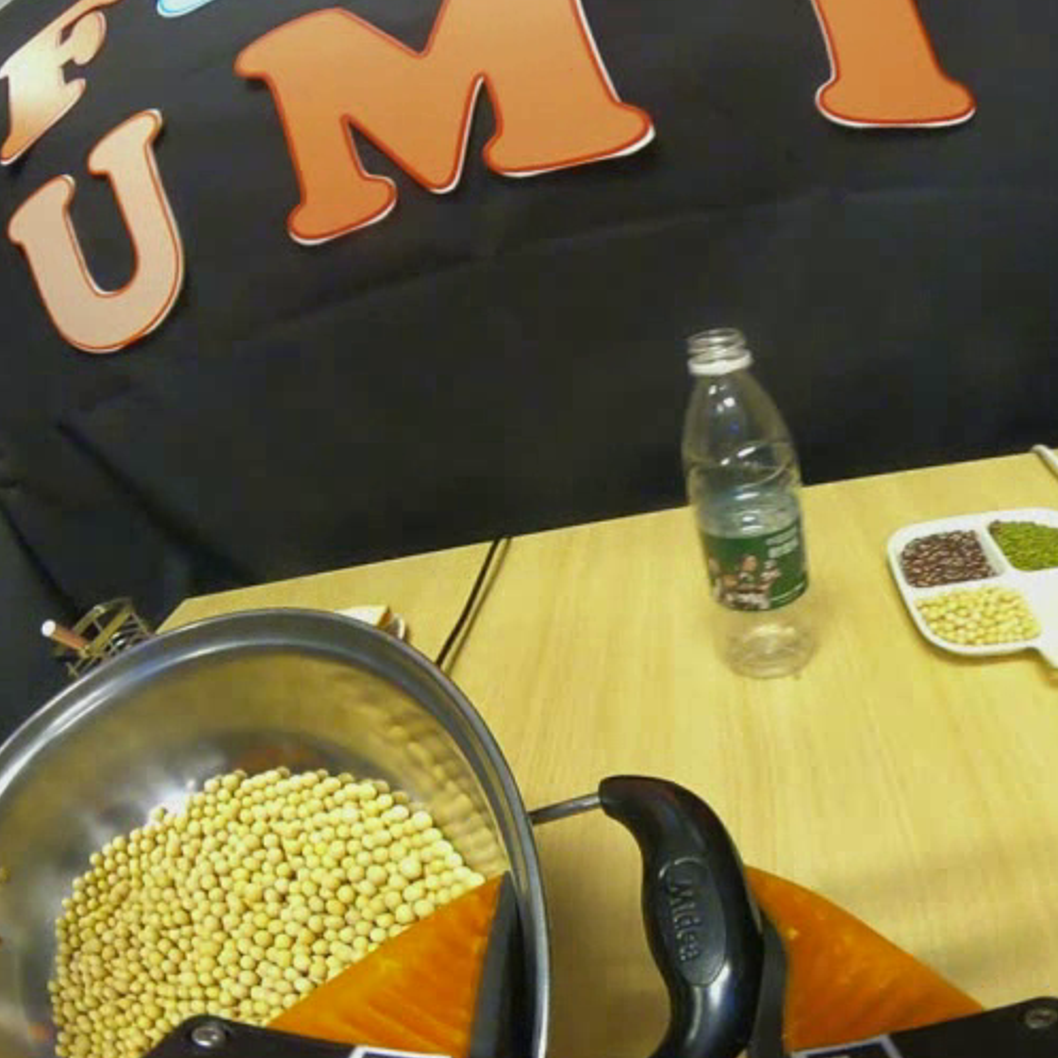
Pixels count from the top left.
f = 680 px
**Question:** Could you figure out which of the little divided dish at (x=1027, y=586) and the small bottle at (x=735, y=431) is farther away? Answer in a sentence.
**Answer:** Between the little divided dish at (x=1027, y=586) and the small bottle at (x=735, y=431), the more distant from the lens is the little divided dish.

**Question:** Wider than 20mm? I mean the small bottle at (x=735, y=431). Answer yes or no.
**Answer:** yes

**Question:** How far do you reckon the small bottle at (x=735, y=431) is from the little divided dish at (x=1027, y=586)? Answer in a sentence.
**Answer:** The segment joining the small bottle at (x=735, y=431) and the little divided dish at (x=1027, y=586) has a length of 23.7cm.

